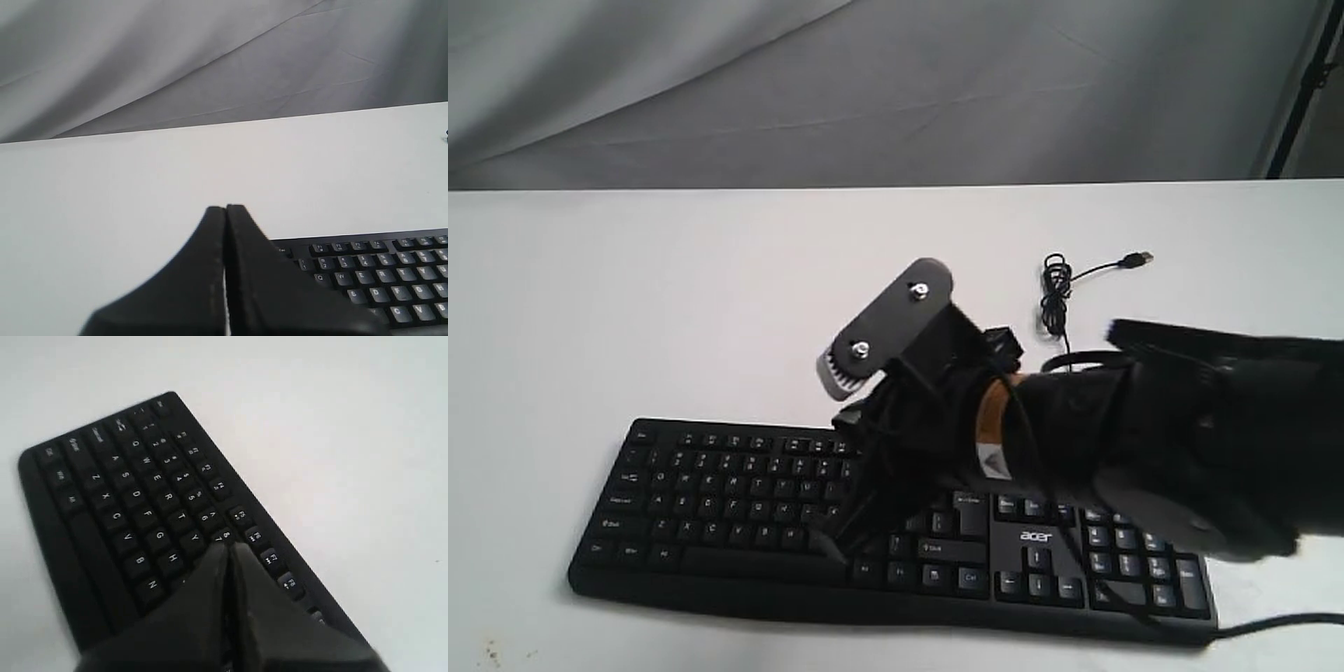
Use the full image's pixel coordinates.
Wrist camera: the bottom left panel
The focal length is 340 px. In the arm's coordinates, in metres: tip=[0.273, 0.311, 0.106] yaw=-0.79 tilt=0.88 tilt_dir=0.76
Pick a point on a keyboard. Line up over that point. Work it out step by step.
Keyboard: at (119, 496)
Where the gripper would land: (217, 635)
Gap right in the image ≈ -0.072 m
Gap up in the image ≈ 0.089 m
Image right, in the arm's axes = (cos(yaw), sin(yaw)) = (cos(-0.79), sin(-0.79)) = (0.704, -0.710)
Image up, in the arm's axes = (-sin(yaw), cos(yaw)) = (0.710, 0.704)
Move = gap right * image right + gap up * image up = -0.072 * (0.704, -0.710) + 0.089 * (0.710, 0.704) = (0.013, 0.114) m
New position = tip + move = (0.273, 0.311) + (0.013, 0.114) = (0.286, 0.425) m
Length of the move = sqrt(0.013^2 + 0.114^2) = 0.115 m
Lined up before the move (within 0.02 m)? 0.115 >= 0.02, so no
